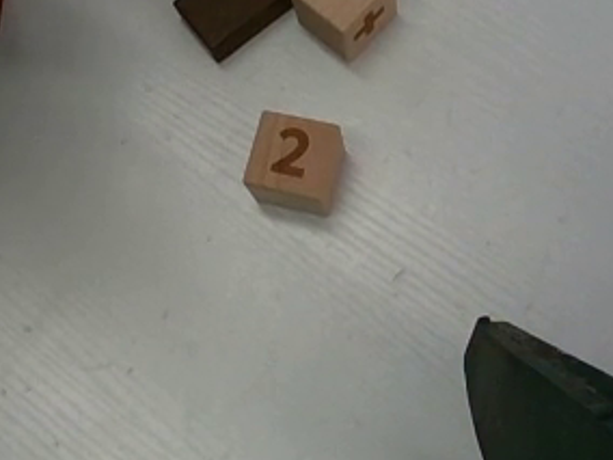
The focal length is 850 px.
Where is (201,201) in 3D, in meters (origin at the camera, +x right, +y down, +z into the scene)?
(-0.043, -0.012, 0.348)

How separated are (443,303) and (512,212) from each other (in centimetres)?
4.4

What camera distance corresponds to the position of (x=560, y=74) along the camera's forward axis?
1.124 feet

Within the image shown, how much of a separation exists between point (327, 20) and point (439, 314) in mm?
119

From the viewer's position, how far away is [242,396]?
0.331m

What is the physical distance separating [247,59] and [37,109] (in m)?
0.095

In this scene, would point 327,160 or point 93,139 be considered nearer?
point 327,160

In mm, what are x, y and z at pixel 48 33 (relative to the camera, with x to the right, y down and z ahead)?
(-116, -89, 372)

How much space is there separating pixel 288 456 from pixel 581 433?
23.1cm

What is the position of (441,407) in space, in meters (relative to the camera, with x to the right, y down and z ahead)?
(0.049, 0.065, 0.323)

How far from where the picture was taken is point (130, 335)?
0.340 m

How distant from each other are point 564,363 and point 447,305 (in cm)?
21.1

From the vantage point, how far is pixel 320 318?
1.095ft

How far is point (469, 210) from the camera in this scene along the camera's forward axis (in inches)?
13.23

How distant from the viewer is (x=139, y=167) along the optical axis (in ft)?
1.163

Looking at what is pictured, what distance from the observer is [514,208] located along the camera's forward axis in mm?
334

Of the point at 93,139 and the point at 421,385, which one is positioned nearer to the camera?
the point at 421,385

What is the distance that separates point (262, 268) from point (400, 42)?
0.355 ft

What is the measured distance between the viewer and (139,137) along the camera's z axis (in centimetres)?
35.7

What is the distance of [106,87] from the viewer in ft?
1.192
